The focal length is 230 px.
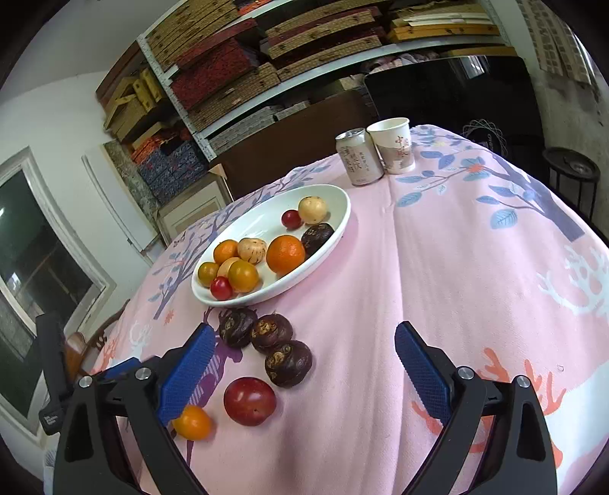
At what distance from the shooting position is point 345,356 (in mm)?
171

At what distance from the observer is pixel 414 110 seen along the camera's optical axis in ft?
2.630

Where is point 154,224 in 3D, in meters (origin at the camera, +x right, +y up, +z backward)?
(-1.080, 0.253, -1.411)

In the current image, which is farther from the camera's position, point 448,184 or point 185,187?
point 185,187

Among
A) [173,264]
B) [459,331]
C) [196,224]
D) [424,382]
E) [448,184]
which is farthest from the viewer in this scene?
[196,224]

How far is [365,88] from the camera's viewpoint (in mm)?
857

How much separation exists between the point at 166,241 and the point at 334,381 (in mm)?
1623

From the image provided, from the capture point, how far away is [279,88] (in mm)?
914

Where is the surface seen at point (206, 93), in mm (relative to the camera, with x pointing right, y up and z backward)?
(-490, 819, -861)

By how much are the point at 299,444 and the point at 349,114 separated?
3.848 feet

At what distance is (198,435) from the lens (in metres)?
0.145

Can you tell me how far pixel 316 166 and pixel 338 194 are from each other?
26.4 cm

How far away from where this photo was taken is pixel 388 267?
0.716ft

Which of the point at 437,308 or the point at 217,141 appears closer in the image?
the point at 437,308

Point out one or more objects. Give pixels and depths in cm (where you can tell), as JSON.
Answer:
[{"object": "white oval plate", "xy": [335, 228]}, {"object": "large dark red fruit", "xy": [249, 400], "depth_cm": 14.3}, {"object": "drink can", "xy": [359, 157], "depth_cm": 34.7}, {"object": "paper cup", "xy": [394, 146], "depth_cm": 31.6}]

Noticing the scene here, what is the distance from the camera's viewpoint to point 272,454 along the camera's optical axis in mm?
128

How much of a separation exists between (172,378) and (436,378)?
9.3 centimetres

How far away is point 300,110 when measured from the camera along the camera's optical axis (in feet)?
3.186
